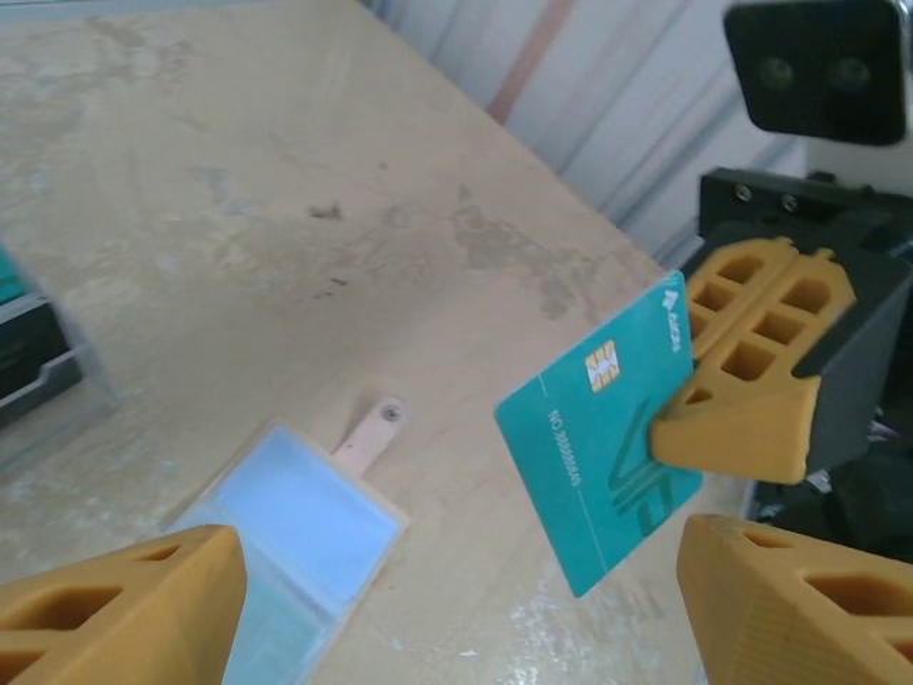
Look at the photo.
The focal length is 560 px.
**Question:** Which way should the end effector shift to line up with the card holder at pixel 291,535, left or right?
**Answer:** I'd say left.

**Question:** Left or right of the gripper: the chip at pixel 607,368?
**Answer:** The answer is right.

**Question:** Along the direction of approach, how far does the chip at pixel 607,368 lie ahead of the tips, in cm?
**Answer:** The chip at pixel 607,368: 4.0 cm.

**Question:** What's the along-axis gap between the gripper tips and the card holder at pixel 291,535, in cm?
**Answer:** Roughly 15.5 cm ahead of the tips.

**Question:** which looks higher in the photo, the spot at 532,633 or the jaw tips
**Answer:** In the photo, the jaw tips appear higher than the spot at 532,633.

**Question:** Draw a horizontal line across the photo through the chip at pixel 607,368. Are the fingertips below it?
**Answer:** Yes.

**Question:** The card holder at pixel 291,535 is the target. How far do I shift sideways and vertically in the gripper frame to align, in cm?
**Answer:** It's 8.9 cm to the left and 15.7 cm down in the gripper's frame.

